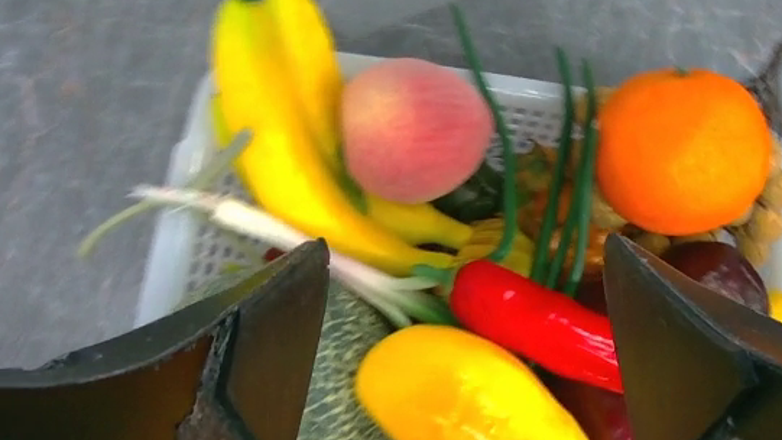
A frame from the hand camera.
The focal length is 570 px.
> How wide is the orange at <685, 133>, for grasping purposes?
7.0 cm.
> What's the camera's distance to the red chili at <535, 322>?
23.0 cm.
